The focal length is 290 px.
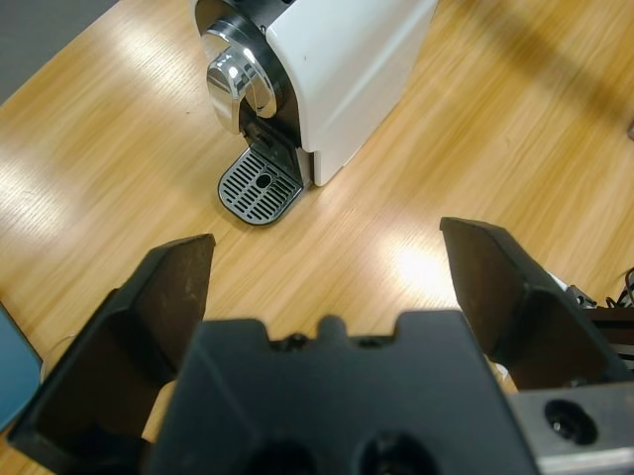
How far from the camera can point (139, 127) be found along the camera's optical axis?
0.380 metres

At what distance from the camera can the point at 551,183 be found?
0.387 metres

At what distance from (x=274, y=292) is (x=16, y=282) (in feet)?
1.011

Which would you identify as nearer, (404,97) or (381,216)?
(381,216)

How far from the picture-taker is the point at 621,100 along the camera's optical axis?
415 millimetres

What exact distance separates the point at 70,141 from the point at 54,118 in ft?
0.143

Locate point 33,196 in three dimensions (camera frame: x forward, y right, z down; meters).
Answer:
(0.359, -0.363, -0.075)

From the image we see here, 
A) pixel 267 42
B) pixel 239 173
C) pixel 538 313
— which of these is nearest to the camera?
pixel 538 313

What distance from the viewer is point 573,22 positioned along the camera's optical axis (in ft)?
1.440

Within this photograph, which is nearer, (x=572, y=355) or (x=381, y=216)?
(x=572, y=355)

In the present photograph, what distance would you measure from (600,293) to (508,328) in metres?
0.411

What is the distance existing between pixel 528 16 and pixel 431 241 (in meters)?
0.400

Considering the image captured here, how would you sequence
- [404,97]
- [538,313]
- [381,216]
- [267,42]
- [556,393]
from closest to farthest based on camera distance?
[556,393] → [538,313] → [267,42] → [381,216] → [404,97]

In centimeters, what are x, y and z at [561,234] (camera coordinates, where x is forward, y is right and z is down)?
(37.5, 30.5, -2.9)

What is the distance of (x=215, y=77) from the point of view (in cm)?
19.9

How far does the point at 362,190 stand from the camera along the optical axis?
1.237ft

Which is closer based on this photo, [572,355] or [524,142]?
[572,355]

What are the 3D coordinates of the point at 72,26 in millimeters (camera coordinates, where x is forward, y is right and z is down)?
(1265, -1134, -1043)

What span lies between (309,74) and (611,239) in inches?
17.24

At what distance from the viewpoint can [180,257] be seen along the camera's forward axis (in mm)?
96

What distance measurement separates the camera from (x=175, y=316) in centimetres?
9.1

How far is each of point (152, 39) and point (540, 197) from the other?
0.570 m

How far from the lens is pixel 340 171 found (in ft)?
1.249
